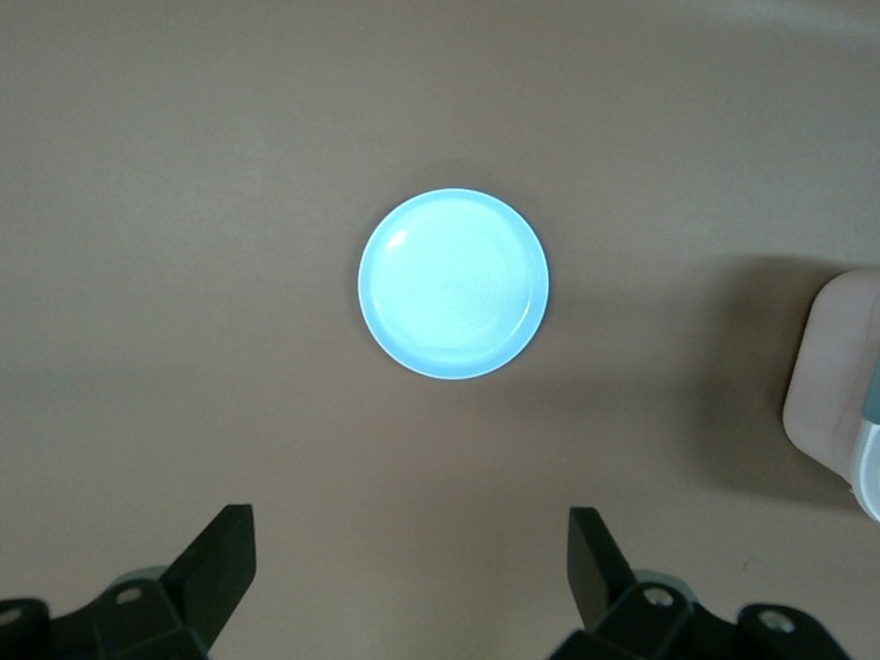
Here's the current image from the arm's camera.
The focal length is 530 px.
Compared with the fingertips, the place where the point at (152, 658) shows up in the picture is lower.
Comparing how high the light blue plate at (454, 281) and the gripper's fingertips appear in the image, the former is higher.
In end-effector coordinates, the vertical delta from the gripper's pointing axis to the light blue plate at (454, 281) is 3.3 inches up.
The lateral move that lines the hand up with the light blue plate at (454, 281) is 0.8 inches right.
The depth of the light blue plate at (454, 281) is 20.9 inches.
